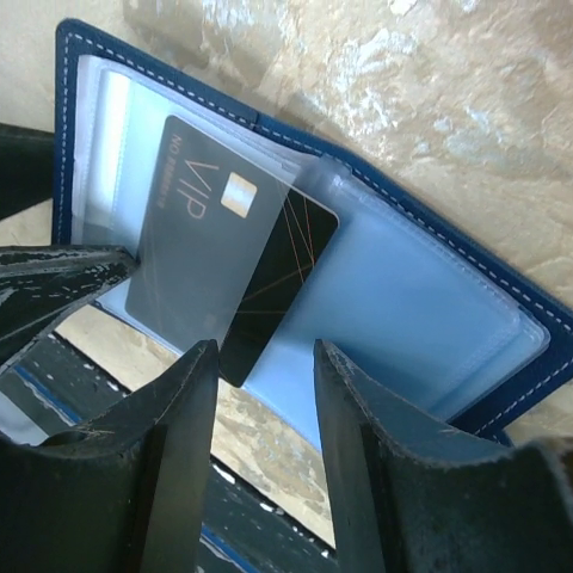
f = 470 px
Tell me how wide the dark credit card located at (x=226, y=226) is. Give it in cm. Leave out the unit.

5.3

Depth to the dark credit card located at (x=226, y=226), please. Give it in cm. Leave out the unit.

13.5

